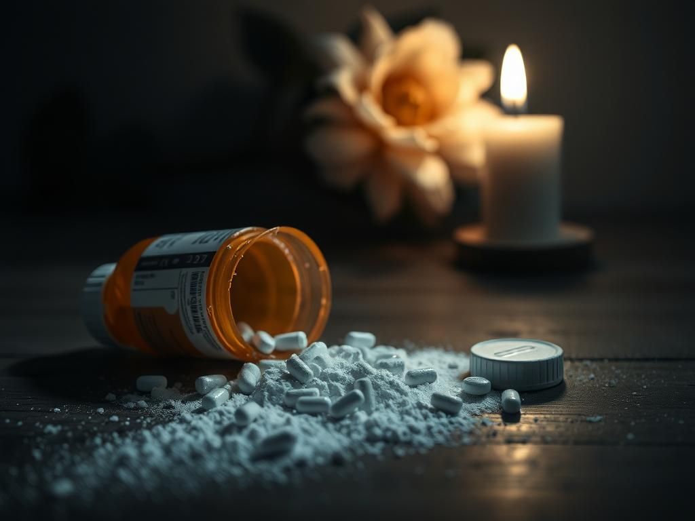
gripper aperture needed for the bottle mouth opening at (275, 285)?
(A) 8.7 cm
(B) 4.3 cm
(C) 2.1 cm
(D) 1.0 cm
B
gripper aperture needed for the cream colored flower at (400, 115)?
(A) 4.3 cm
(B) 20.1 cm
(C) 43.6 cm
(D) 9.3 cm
D
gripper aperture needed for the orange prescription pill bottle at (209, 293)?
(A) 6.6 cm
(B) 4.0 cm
B
